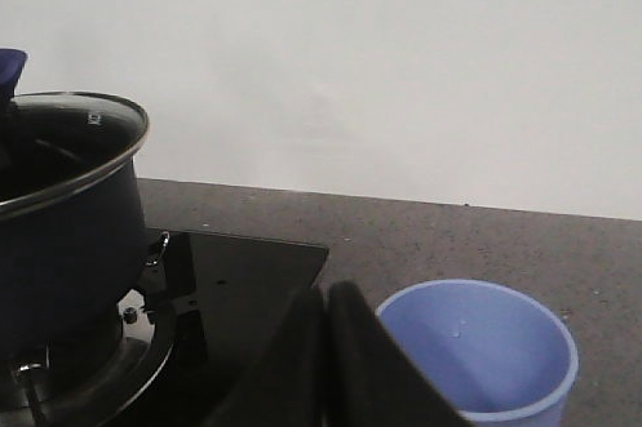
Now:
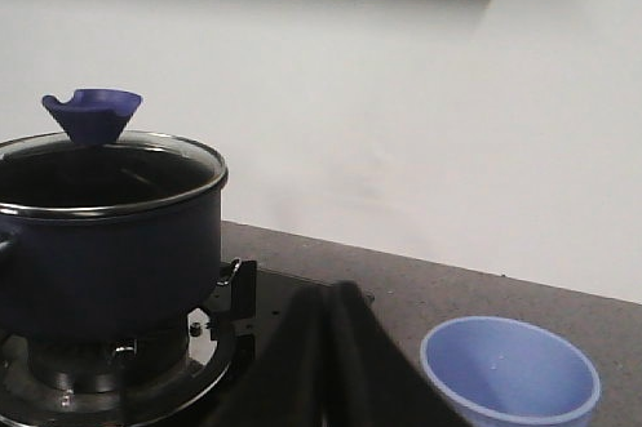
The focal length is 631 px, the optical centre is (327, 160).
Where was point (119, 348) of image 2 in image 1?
[23, 367]
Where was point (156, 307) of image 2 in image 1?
[65, 312]
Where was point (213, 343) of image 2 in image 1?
[152, 328]
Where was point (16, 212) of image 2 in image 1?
out of view
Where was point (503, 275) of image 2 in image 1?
[465, 204]
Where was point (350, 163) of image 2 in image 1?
[291, 102]
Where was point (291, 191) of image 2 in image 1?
[231, 140]
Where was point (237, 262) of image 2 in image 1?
[165, 237]
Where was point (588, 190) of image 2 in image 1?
[549, 104]
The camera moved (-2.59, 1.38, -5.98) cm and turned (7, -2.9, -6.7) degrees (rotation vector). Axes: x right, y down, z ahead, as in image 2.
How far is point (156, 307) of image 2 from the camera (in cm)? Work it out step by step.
Same point in image 1: (65, 312)
Lens distortion: small
Without the rotation = (65, 312) rotated by (-7, 2.9, 6.7) degrees = (73, 361)
Shift in x = 73 - 156 = -83 px
Pixels from centre = 73 - 327 = -254 px
Depth = (focal length * move right - pixels from centre * move ahead) / shift = (631 * (-2.59) - (-254) * (-5.98)) / (-83) = (-1634.29 - 1518.92) / (-83) = -3153.21 / (-83) = 38.0 cm
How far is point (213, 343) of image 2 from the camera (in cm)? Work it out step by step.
Same point in image 1: (152, 328)
Lens distortion: small
Without the rotation = (152, 328) rotated by (-7, 2.9, 6.7) degrees = (156, 390)
Shift in x = 156 - 213 = -57 px
Pixels from centre = 156 - 327 = -171 px
Depth = (focal length * move right - pixels from centre * move ahead) / shift = (631 * (-2.59) - (-171) * (-5.98)) / (-57) = (-1634.29 - 1022.58) / (-57) = -2656.87 / (-57) = 46.6 cm
